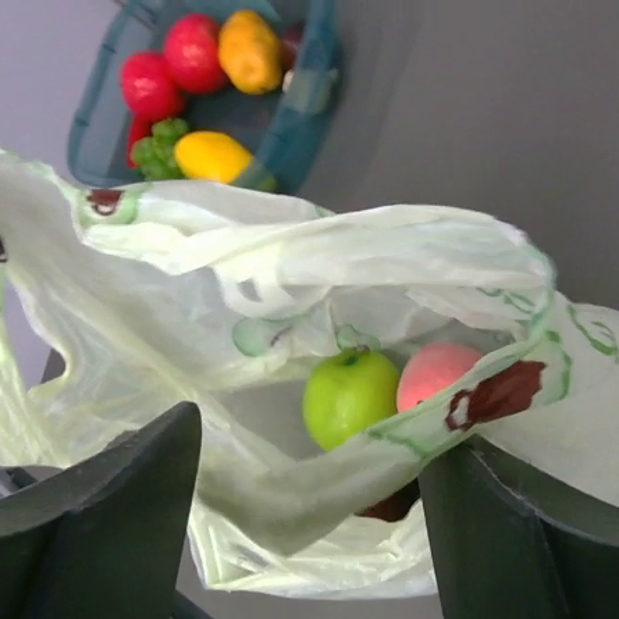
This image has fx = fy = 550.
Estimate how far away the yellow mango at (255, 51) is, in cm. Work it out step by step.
Real span: about 6.8 cm
Opposite edges: (218, 55), (280, 49)
Span in pixels = sqrt((280 - 218)^2 + (55 - 49)^2) = 62 px
Depth = focal length * real span / span in pixels = 550 * 6.8 / 62 = 60.3 cm
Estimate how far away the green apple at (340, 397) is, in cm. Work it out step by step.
Real span: about 7.7 cm
Opposite edges: (304, 418), (396, 366)
Span in pixels = sqrt((396 - 304)^2 + (418 - 366)^2) = 106 px
Depth = focal length * real span / span in pixels = 550 * 7.7 / 106 = 40.0 cm
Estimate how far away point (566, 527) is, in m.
0.069
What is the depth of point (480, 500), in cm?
9.3
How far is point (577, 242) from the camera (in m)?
0.383
